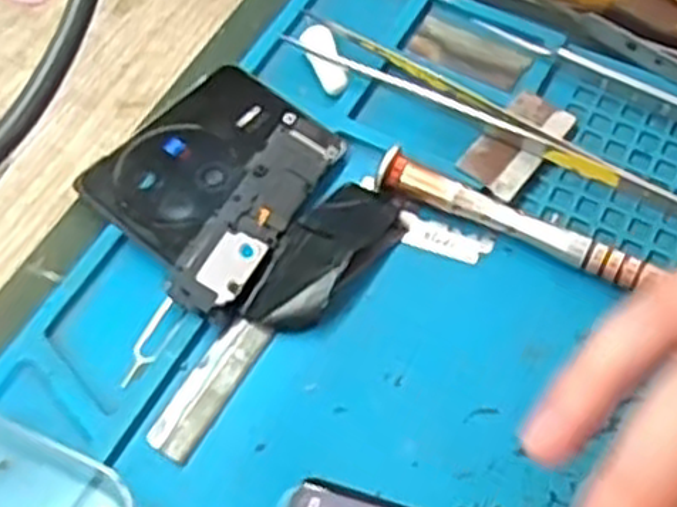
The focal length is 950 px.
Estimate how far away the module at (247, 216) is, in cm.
26.7
